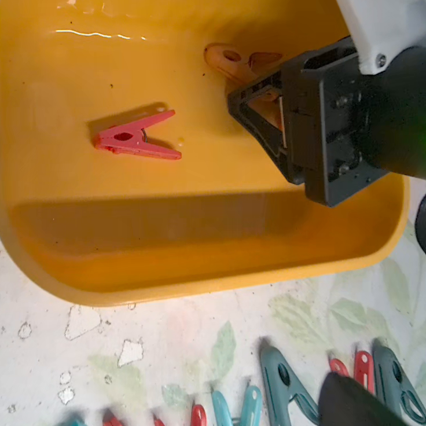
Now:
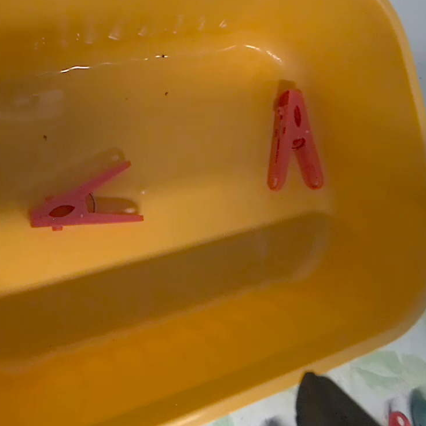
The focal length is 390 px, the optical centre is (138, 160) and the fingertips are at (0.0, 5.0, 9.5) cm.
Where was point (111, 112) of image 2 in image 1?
[163, 76]
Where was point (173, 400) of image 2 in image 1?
[182, 277]
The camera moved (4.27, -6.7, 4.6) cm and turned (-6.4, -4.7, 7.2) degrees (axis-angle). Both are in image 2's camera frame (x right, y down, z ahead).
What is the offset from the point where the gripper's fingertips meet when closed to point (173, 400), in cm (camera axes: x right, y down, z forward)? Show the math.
Same point in image 1: (182, 277)
Lens distortion: small
Corrected for the turn = (182, 277) rotated by (6.4, 4.7, -7.2) degrees = (225, 224)
Disparity in y = 224 - 400 = -176 px
Pixels from centre = 224 - 160 = 64 px
Depth = (focal length * move down - pixels from centre * move ahead) / disparity = (390 * (-6.7) - 64 * 4.6) / (-176) = (-2613 - 294.4) / (-176) = -2907.4 / (-176) = 16.5 cm
Right of the camera ≈ 1.5 cm
Down from the camera ≈ 9.5 cm
From the fingertips = (right, down, depth) - fingertips = (1.5, 9.5, 16.5) - (0.0, 5.0, 9.5) = (1.5, 4.5, 7.0) cm
Would closing now pinch that exact spot? no
